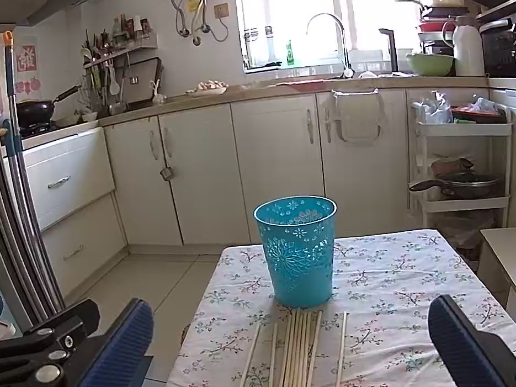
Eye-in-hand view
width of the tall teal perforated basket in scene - 0.107 m.
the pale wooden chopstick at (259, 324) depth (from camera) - 0.514 m.
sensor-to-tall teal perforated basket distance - 0.483 m.
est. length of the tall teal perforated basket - 0.192 m.
